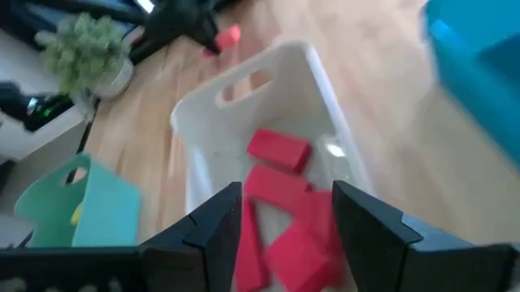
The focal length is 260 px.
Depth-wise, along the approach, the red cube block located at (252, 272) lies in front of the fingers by 6 centimetres.
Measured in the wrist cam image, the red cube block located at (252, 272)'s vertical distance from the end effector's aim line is 11 centimetres down.
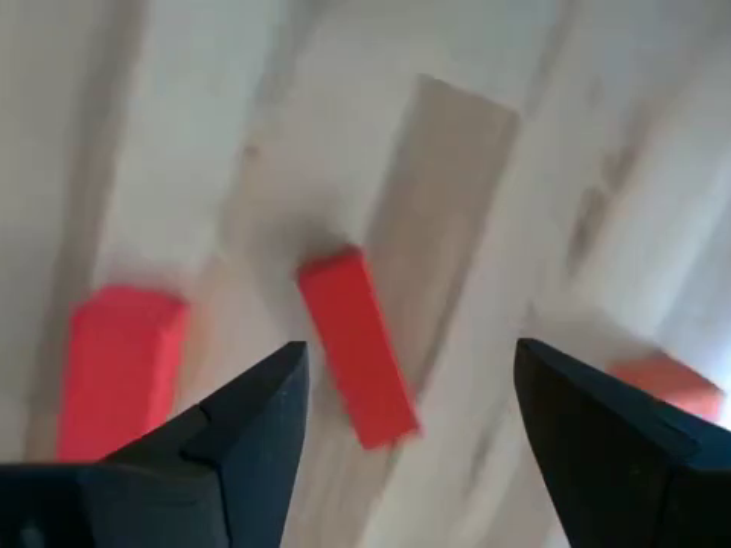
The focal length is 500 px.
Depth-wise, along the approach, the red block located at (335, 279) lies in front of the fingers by 7 centimetres.
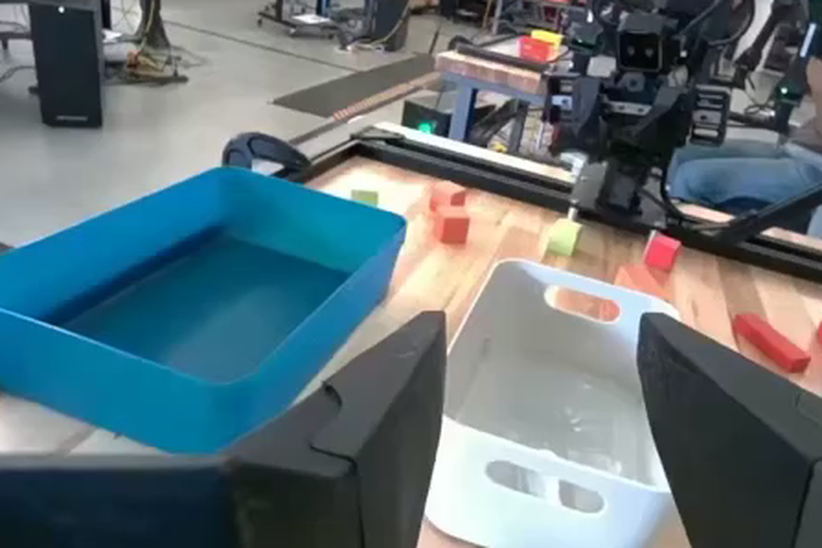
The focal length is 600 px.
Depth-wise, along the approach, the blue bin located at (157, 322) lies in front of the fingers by 28 centimetres.
